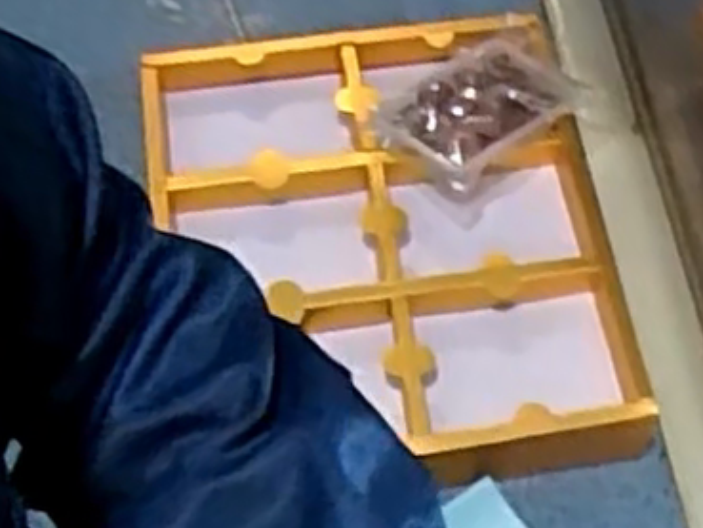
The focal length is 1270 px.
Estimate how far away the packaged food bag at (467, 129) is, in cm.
117.3
